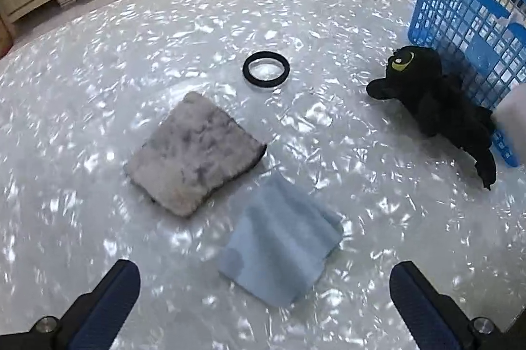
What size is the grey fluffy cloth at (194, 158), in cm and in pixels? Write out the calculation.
True size ≈ 9.0 cm
Edges: (157, 202), (231, 117)
Size in the image = √((231 − 157)² + (202 − 117)²) = 113 px
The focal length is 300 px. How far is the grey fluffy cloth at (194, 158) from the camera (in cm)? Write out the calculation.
Distance from the camera = focal length × true size / size in the image = 300 × 9.0 / 113 = 23.9 cm
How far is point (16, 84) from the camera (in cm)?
27.4
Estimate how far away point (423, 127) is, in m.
0.227
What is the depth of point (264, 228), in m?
0.197
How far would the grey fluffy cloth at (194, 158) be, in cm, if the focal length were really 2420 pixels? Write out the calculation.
Distance from the camera = focal length × true size / size in the image = 2420 × 9.0 / 113 = 192.7 cm
